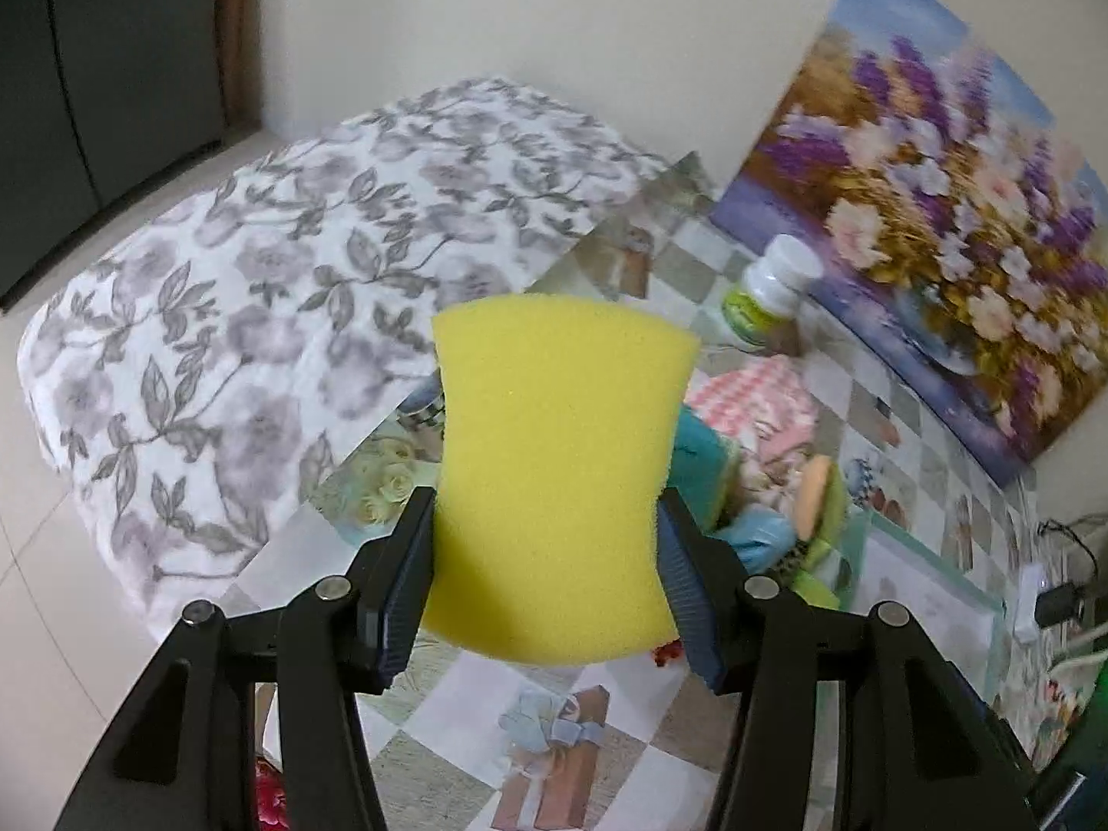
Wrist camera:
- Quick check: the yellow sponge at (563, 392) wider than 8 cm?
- No
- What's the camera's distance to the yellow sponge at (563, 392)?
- About 0.119 m from the camera.
